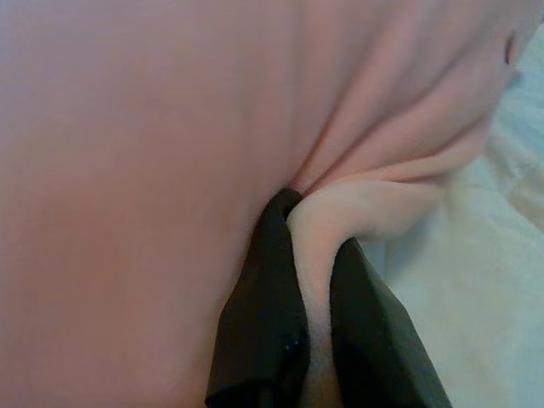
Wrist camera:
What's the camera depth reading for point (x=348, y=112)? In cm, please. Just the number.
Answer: 9.7
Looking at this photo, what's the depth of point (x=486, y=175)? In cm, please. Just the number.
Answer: 18.8
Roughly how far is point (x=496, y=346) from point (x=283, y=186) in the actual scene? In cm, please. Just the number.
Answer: 11.2
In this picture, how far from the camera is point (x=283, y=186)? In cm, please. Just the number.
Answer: 9.2
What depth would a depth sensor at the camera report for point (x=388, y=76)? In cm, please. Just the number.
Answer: 9.7
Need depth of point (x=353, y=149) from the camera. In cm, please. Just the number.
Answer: 10.0
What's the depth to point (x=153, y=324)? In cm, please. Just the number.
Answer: 6.5
